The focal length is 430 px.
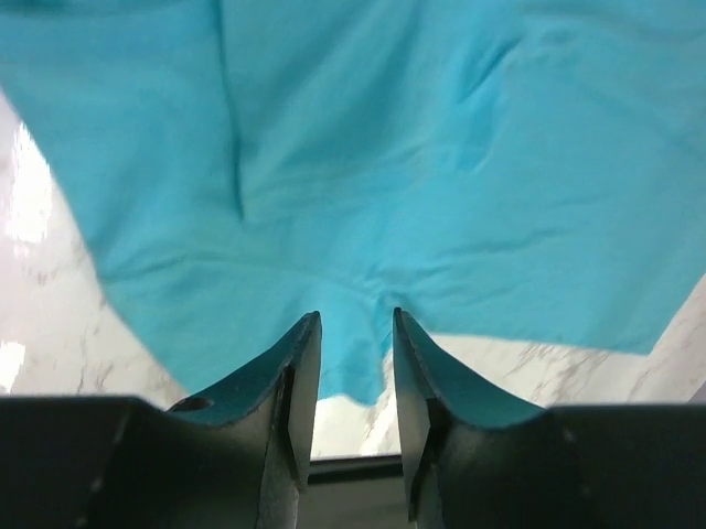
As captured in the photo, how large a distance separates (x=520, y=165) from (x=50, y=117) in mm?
275

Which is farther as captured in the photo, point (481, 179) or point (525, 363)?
point (525, 363)

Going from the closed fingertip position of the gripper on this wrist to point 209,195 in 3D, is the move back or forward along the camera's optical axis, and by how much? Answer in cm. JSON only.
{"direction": "forward", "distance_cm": 8.0}

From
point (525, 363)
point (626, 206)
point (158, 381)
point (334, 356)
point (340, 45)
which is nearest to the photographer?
point (340, 45)

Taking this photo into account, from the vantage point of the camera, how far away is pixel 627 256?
1.356 feet

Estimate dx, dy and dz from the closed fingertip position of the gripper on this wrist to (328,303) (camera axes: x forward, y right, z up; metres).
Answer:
(0.148, -0.020, -0.007)

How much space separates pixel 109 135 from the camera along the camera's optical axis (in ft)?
0.65

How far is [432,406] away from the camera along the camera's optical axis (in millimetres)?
74

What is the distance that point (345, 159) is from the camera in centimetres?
24.6

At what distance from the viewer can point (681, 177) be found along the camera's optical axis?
0.38 m

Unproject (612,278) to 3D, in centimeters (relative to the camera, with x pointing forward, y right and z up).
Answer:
(42.3, 25.0, -1.2)

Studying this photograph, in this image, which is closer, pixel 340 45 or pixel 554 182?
pixel 340 45

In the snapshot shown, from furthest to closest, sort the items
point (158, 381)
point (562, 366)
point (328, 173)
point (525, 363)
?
point (562, 366) > point (525, 363) > point (158, 381) > point (328, 173)

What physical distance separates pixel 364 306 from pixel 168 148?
0.543ft

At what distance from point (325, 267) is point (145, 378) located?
135mm

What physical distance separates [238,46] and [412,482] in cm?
19.3

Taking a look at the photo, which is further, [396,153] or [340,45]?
[396,153]

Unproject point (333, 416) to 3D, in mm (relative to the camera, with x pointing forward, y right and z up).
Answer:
(363, -22, -126)

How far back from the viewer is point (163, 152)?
0.21 meters

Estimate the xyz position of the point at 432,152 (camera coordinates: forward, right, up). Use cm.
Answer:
(26.4, 4.5, 7.0)

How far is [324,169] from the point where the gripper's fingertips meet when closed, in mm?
121

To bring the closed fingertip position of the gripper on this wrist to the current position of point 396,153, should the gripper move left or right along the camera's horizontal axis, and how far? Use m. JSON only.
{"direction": "right", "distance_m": 0.024}

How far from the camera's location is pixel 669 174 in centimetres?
37.5

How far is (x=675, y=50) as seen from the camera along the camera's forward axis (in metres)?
0.31

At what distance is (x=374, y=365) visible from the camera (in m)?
0.35

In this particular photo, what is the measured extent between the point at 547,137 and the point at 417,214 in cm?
10.9

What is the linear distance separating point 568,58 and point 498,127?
0.203 feet
